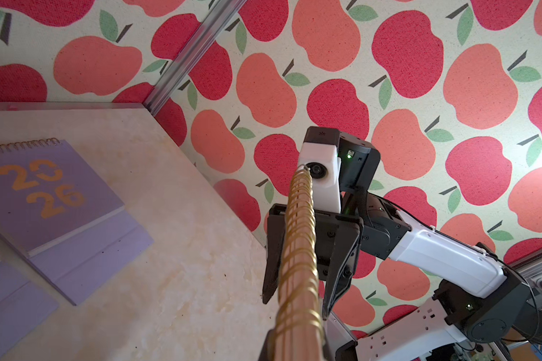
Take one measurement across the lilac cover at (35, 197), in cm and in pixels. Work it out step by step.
Real span ≈ 13.6 cm
Edge pixels: (12, 150), (56, 238)
Apparent span = √((56 − 12)² + (238 − 150)²) = 98 px
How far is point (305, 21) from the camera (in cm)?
59.6
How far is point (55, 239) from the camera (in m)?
0.31
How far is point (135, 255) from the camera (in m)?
0.40
